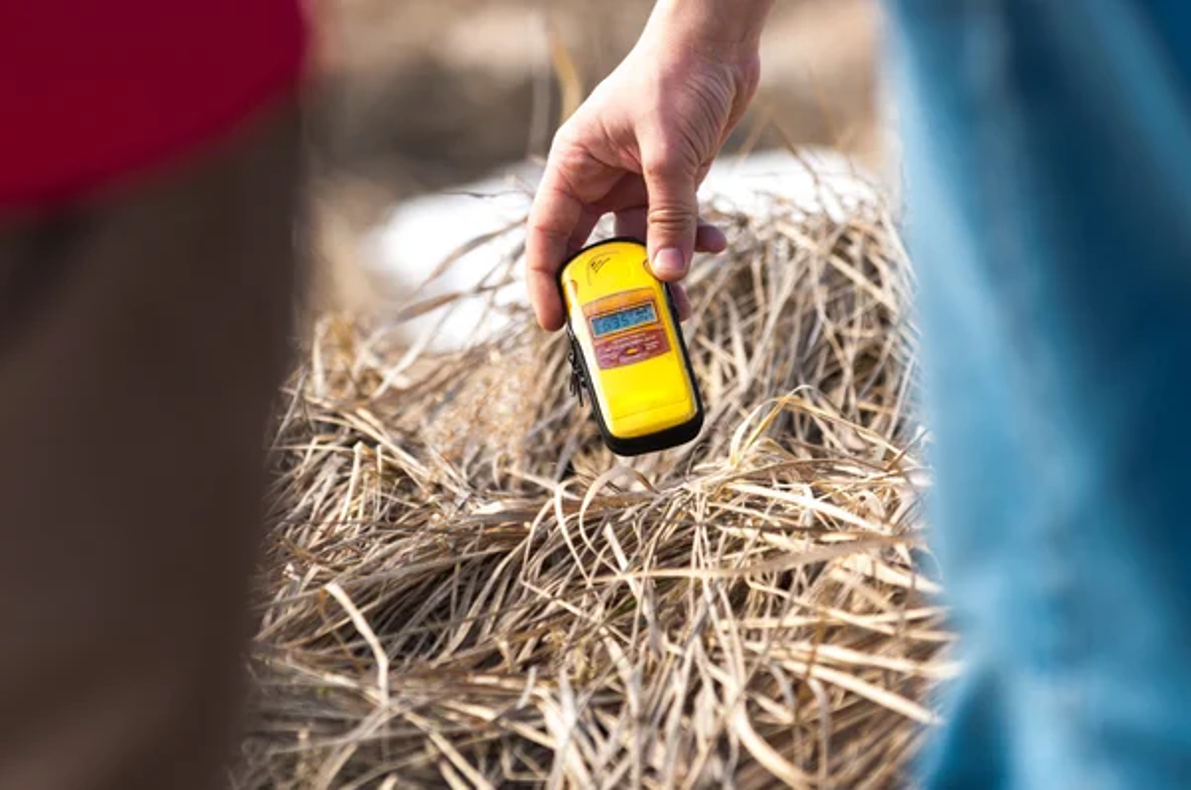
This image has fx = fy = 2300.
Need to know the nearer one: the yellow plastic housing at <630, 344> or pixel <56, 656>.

Pixel <56, 656>.

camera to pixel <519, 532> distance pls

122.4 cm.

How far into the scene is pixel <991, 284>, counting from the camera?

84.6 cm.

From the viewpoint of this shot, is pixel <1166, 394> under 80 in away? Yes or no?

Yes.

